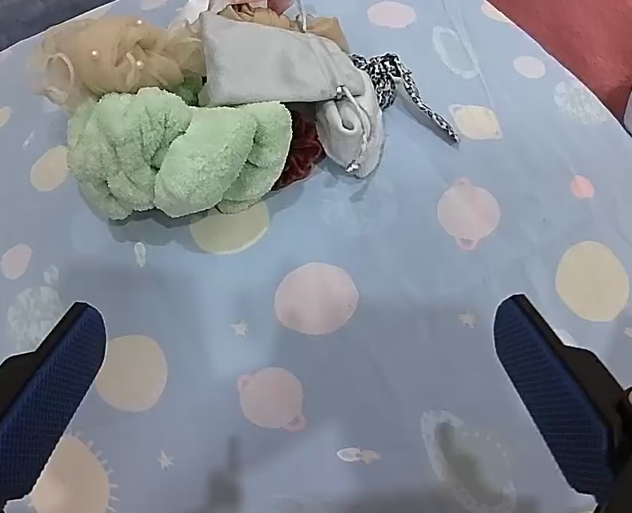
Q: Which has the larger distance to the camera, the grey drawstring pouch seen at (270, 62) or the leopard-print ribbon seen at (404, 89)?
A: the leopard-print ribbon
Q: what is distance between point (348, 422) and the grey drawstring pouch seen at (270, 62)
Write numbers in words.
A: twenty-one centimetres
Q: How far into the scene is point (460, 508), counting from the camera? Write numbers in words.
A: twenty-two centimetres
Q: Pick the nearer of the blue spotted tablecloth seen at (373, 435) and point (71, 5).
A: the blue spotted tablecloth seen at (373, 435)
Q: Tell me how far it is between the leopard-print ribbon seen at (404, 89) and the blue spotted tablecloth seen at (373, 435). Write numbers in words.
A: twenty-five centimetres
